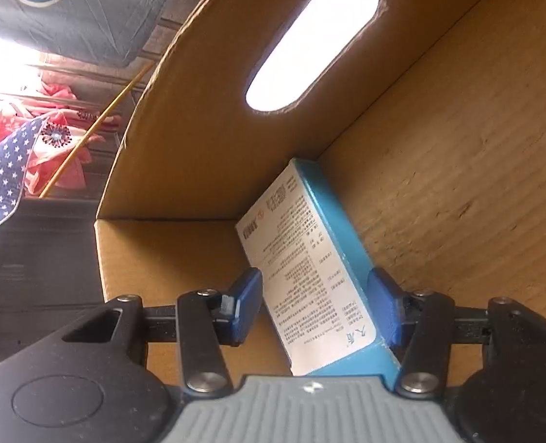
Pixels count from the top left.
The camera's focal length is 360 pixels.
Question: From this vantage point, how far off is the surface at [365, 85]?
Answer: ~162 mm

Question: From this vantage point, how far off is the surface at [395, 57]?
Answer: ~151 mm

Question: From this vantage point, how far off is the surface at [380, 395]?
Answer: ~54 mm

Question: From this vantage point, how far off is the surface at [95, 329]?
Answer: ~78 mm

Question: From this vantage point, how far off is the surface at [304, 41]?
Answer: ~132 mm

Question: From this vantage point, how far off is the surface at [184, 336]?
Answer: ~74 mm

